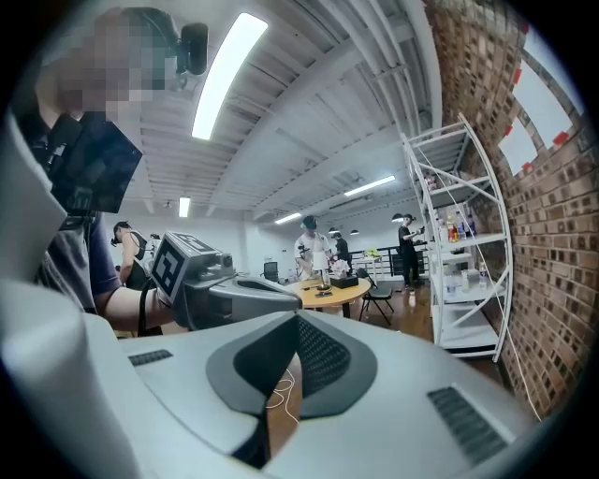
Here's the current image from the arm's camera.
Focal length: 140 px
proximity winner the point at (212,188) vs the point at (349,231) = point at (212,188)
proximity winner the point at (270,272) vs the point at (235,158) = point at (235,158)
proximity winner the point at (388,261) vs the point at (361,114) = point at (361,114)
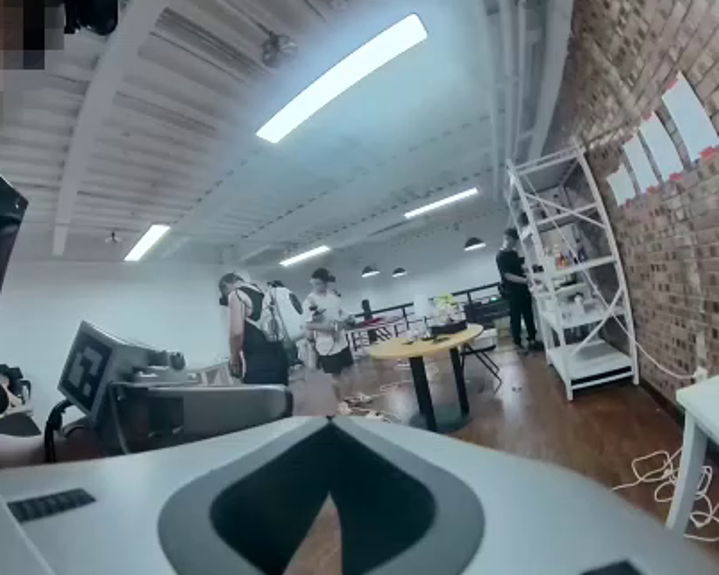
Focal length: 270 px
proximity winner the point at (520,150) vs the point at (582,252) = point at (582,252)
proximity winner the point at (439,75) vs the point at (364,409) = point at (439,75)
